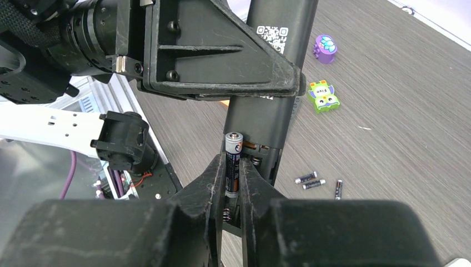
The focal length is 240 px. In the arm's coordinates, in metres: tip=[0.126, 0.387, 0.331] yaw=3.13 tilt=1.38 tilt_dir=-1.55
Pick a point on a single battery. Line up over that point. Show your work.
Single battery: at (233, 161)
Spot straight below the gripper: (231, 161)
Offset right in the image ≈ 0.003 m
Offset up in the image ≈ -0.005 m
Image right, in the arm's axes = (cos(yaw), sin(yaw)) = (cos(3.13), sin(3.13)) = (-1.000, 0.012)
Image up, in the arm's axes = (-sin(yaw), cos(yaw)) = (-0.012, -1.000)
Move = offset right · image right + offset up · image up = 0.003 · (-1.000, 0.012) + (-0.005) · (-0.012, -1.000) = (-0.003, 0.005) m
Goal = tip + move = (0.126, 0.387) + (-0.003, 0.005) = (0.123, 0.392) m
Distance to move = √((-0.003)² + 0.005²) = 0.006 m
Lined up to begin with (within 0.02 m)? 0.006 < 0.02, so yes
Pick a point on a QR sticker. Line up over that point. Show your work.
QR sticker: at (273, 34)
Spot straight below the gripper: (231, 161)
Offset right in the image ≈ 0.029 m
Offset up in the image ≈ 0.055 m
Image right, in the arm's axes = (cos(yaw), sin(yaw)) = (cos(3.13), sin(3.13)) = (-1.000, 0.012)
Image up, in the arm's axes = (-sin(yaw), cos(yaw)) = (-0.012, -1.000)
Move = offset right · image right + offset up · image up = 0.029 · (-1.000, 0.012) + 0.055 · (-0.012, -1.000) = (-0.030, -0.055) m
Goal = tip + move = (0.126, 0.387) + (-0.030, -0.055) = (0.096, 0.332) m
Distance to move = √((-0.030)² + (-0.055)²) = 0.063 m
Lined up to begin with (within 0.02 m)? 0.063 ≥ 0.02, so no
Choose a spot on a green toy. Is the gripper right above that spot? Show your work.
Green toy: at (324, 96)
Spot straight below the gripper: (231, 161)
Offset right in the image ≈ 0.152 m
Offset up in the image ≈ 0.259 m
Image right, in the arm's axes = (cos(yaw), sin(yaw)) = (cos(3.13), sin(3.13)) = (-1.000, 0.012)
Image up, in the arm's axes = (-sin(yaw), cos(yaw)) = (-0.012, -1.000)
Move = offset right · image right + offset up · image up = 0.152 · (-1.000, 0.012) + 0.259 · (-0.012, -1.000) = (-0.155, -0.257) m
Goal = tip + move = (0.126, 0.387) + (-0.155, -0.257) = (-0.029, 0.130) m
Distance to move = √((-0.155)² + (-0.257)²) = 0.300 m
Lined up (within 0.02 m)? 0.300 ≥ 0.02, so no
